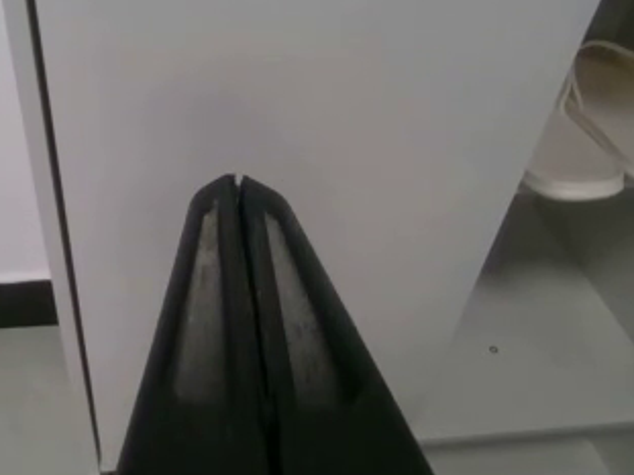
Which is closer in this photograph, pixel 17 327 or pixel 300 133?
pixel 300 133

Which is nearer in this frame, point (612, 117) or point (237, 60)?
point (237, 60)

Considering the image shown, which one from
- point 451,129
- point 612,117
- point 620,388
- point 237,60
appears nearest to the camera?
point 237,60

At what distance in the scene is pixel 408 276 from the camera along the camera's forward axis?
41.6 centimetres

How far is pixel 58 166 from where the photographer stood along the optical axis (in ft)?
0.94

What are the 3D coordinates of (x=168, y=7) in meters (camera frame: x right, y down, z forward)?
(-0.058, -0.091, 0.256)

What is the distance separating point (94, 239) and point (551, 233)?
0.59 metres

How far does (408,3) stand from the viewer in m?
0.29

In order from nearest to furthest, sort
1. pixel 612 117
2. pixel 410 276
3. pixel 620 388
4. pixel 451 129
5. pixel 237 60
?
1. pixel 237 60
2. pixel 451 129
3. pixel 410 276
4. pixel 612 117
5. pixel 620 388

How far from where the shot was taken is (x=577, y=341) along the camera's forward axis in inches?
27.43

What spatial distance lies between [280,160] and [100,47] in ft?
0.34

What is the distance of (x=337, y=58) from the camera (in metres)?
0.30

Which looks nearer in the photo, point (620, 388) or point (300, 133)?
point (300, 133)

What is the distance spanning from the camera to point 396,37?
0.30 metres

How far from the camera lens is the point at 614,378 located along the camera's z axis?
0.67 metres

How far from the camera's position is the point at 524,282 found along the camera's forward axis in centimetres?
74.2

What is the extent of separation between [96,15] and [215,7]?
4.7 cm

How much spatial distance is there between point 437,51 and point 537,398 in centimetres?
42.5

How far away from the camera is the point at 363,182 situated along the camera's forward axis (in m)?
0.35

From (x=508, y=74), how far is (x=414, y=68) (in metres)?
0.05

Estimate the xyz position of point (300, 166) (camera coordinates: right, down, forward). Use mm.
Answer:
(-9, -35, 332)

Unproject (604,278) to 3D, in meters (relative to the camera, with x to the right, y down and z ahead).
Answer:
(0.280, 0.040, 0.738)

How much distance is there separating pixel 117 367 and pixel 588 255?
0.54 meters
